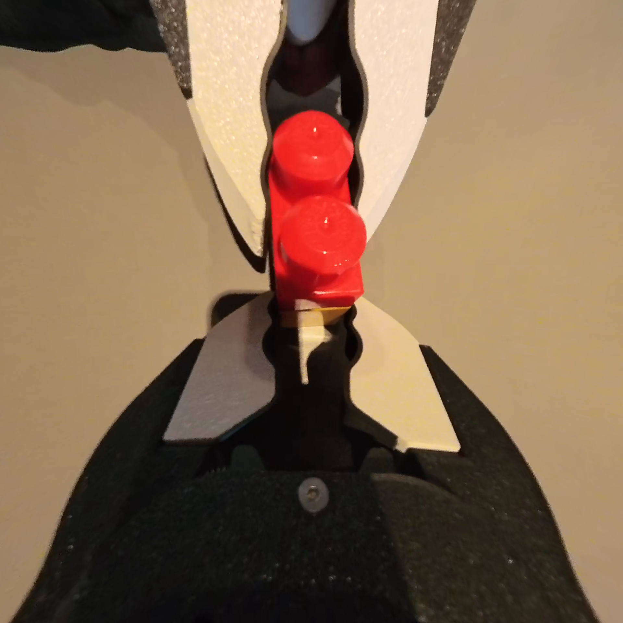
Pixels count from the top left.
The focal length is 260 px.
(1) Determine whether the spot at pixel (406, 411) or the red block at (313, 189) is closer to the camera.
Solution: The spot at pixel (406, 411)
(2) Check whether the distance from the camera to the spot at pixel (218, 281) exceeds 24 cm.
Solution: No
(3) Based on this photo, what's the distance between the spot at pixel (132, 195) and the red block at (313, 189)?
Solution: 13 cm
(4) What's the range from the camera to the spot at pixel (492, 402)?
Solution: 15 cm
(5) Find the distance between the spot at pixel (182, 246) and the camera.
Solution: 15 cm
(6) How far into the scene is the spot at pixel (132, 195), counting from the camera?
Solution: 16 cm
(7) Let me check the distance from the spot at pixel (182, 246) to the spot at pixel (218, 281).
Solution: 3 cm
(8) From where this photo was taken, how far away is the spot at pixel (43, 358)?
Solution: 13 cm
